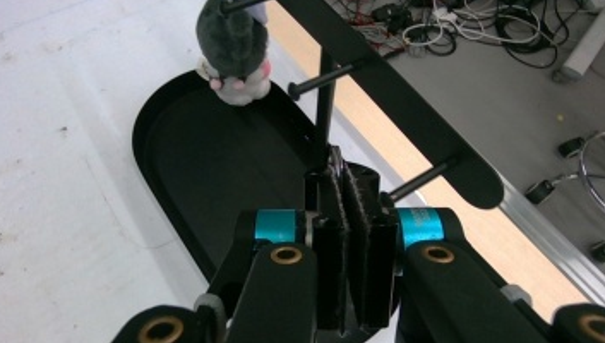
**Question:** What depth would a depth sensor at the camera report for the spot at pixel (245, 59)?
(A) 1.28 m
(B) 0.28 m
(C) 0.60 m
**Answer:** (B) 0.28 m

**Question:** Please tell me the depth of the plush @ (232, 47) as seen from the camera.
(A) 0.12 m
(B) 0.26 m
**Answer:** (B) 0.26 m

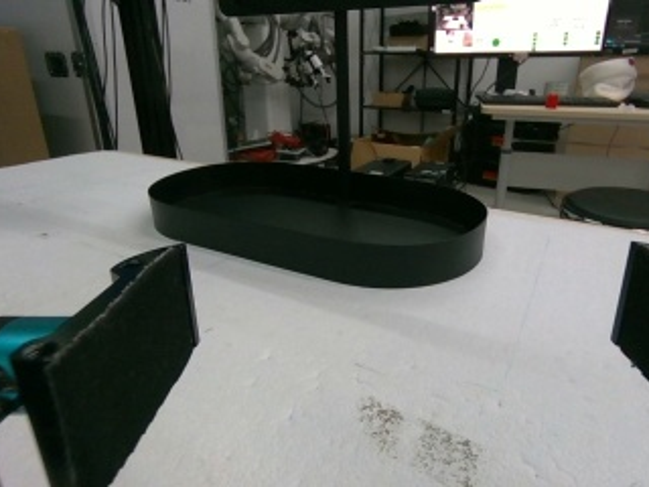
**Question:** What depth would a depth sensor at the camera report for the spot at pixel (495, 337)?
(A) 0.46 m
(B) 0.23 m
(C) 1.94 m
(D) 0.95 m
**Answer:** (B) 0.23 m

**Question:** Please tell me the depth of the spot at pixel (400, 114) as seen from the camera.
(A) 5.36 m
(B) 15.84 m
(C) 9.21 m
(D) 3.12 m
**Answer:** (D) 3.12 m

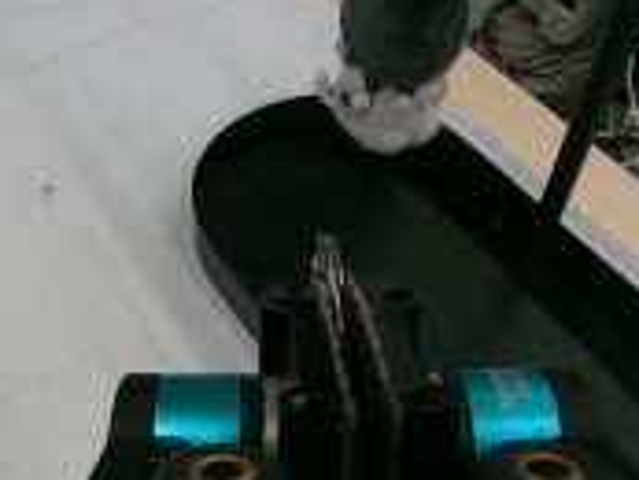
**Question:** What depth would a depth sensor at the camera report for the spot at pixel (68, 72)?
(A) 0.51 m
(B) 0.35 m
(C) 0.17 m
(D) 0.24 m
**Answer:** (A) 0.51 m

**Question:** Please tell me the depth of the spot at pixel (68, 193) as seen from the camera.
(A) 0.43 m
(B) 0.30 m
(C) 0.62 m
**Answer:** (A) 0.43 m

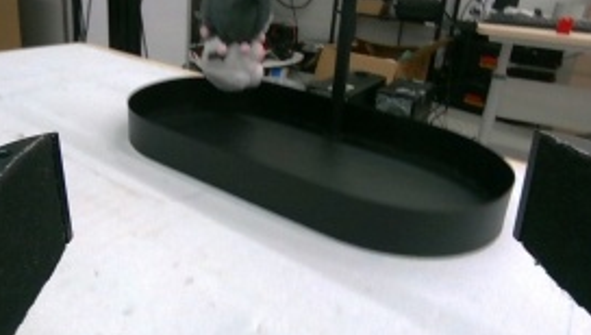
**Question:** What depth would a depth sensor at the camera report for the spot at pixel (183, 59)?
(A) 0.48 m
(B) 0.85 m
(C) 2.66 m
(D) 1.50 m
**Answer:** (C) 2.66 m

**Question:** Please tell me the depth of the toy @ (235, 3) as seen from the camera.
(A) 0.15 m
(B) 0.37 m
(C) 0.24 m
**Answer:** (B) 0.37 m

